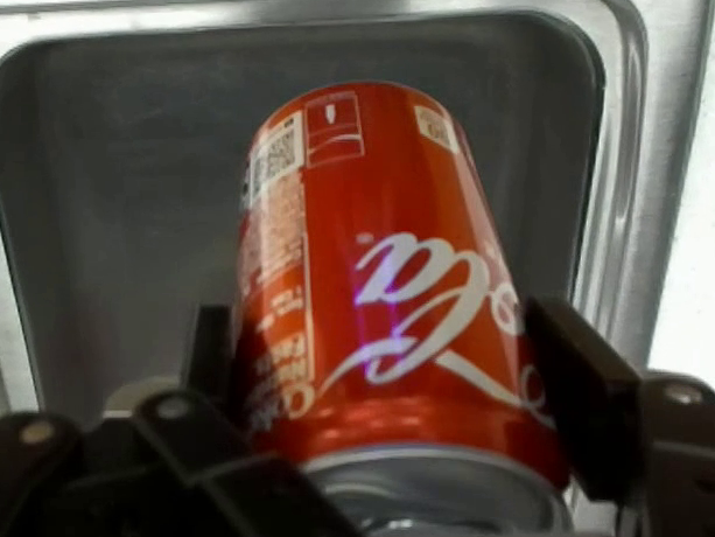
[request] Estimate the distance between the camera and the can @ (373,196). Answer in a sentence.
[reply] Seen from the camera, the can @ (373,196) lies at a depth of 0.147 m.
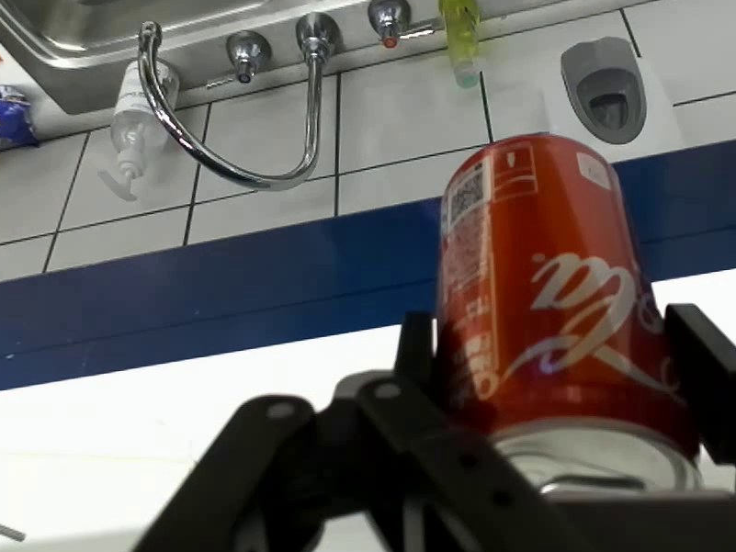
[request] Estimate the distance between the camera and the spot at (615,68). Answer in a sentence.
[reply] Seen from the camera, the spot at (615,68) lies at a depth of 0.683 m.
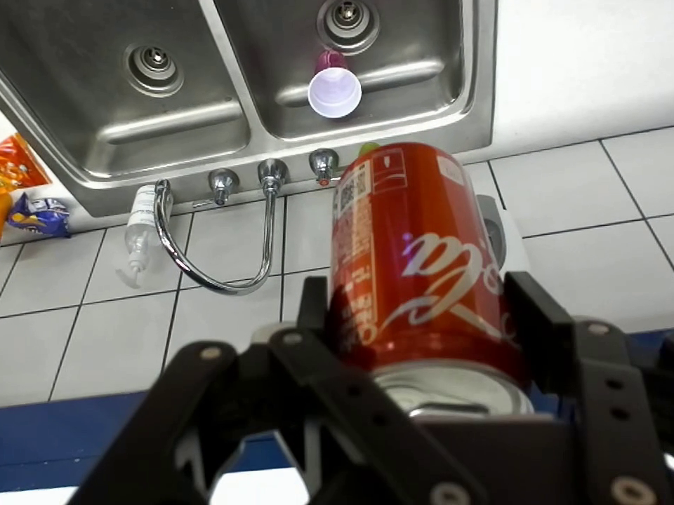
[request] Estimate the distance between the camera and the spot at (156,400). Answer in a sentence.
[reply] Seen from the camera, the spot at (156,400) lies at a depth of 0.100 m.
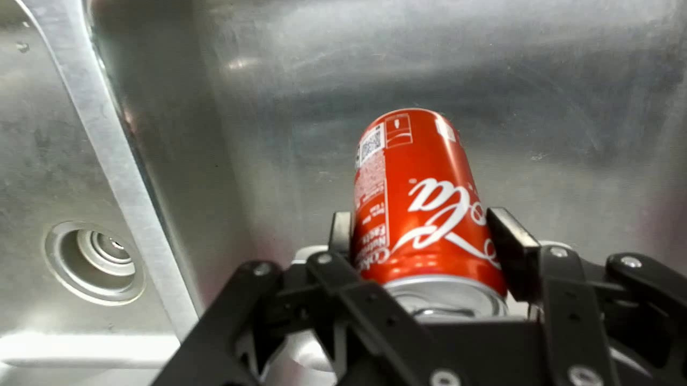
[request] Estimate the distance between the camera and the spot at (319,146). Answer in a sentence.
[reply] Seen from the camera, the spot at (319,146) lies at a depth of 0.323 m.
